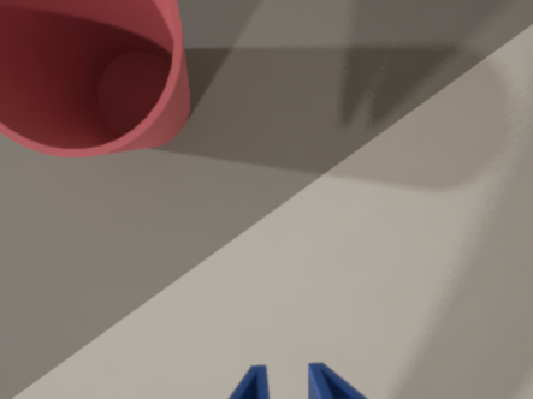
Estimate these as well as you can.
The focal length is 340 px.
Operator: Should the TCP slide left or right to align with the cup near (65, 36)?
Robot: Left
Operator: Point (361, 314) sideways from the fingers: how far? Roughly is fine.
Robot: Right 69 millimeters
